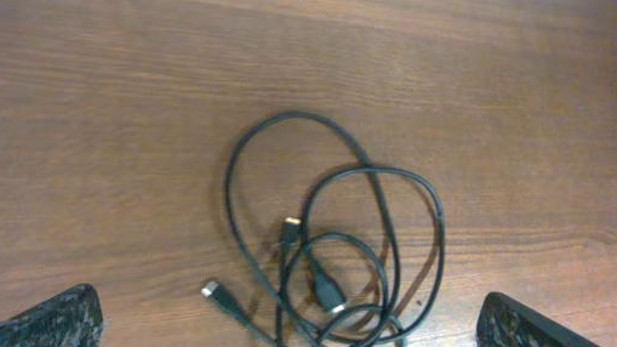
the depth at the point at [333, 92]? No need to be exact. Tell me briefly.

It's roughly 42 cm from the lens.

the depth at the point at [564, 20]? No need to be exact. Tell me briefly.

It's roughly 61 cm from the lens.

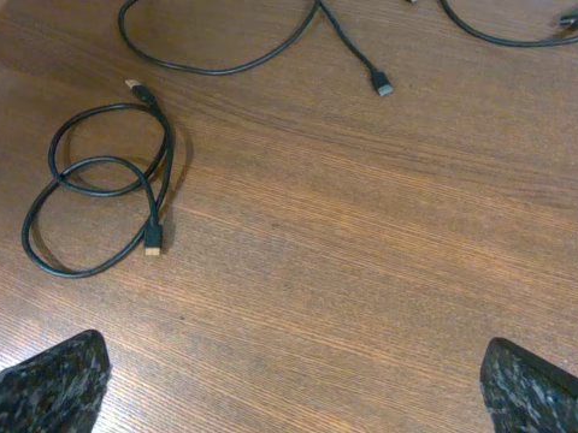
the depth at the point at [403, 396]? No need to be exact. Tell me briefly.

It's roughly 29 cm from the lens.

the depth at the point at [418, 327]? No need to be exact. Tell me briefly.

It's roughly 31 cm from the lens.

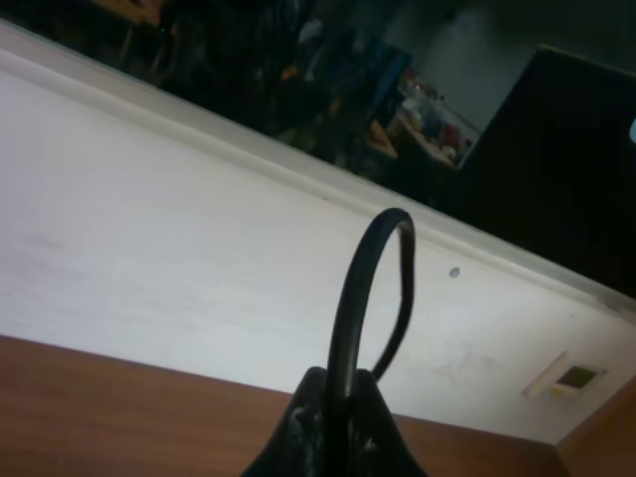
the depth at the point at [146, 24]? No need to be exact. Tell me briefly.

It's roughly 50 cm from the lens.

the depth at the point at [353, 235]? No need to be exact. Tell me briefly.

It's roughly 59 cm from the lens.

